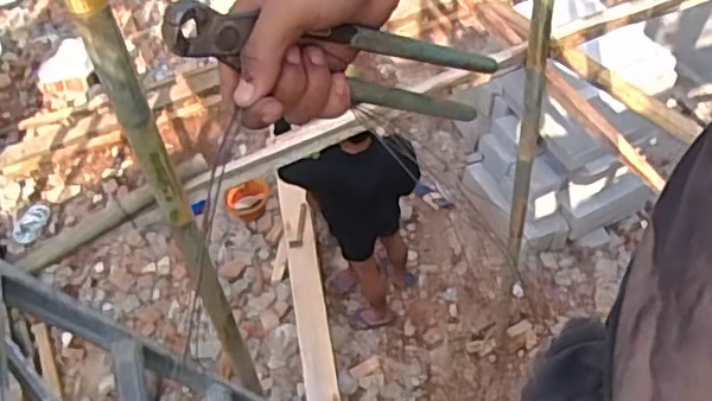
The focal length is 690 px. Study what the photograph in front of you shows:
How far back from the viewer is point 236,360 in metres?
2.299

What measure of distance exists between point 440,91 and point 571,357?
1.490 metres

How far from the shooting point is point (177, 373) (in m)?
1.910

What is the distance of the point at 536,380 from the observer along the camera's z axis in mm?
497

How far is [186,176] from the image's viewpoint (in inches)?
68.58

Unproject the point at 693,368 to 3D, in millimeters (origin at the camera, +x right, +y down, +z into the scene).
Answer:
(134, 66, 279)

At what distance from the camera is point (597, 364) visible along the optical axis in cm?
46.2

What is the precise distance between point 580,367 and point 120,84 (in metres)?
1.123

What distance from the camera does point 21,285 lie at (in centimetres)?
151.3

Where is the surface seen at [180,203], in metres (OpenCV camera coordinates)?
(-0.407, 0.001, 1.643)

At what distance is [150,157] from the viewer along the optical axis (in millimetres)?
1530

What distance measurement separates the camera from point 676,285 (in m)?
0.299

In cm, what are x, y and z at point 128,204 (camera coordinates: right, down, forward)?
(-52.8, 0.3, 164.8)

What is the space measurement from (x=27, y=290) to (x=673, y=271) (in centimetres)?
148.9

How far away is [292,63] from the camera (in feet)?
1.179
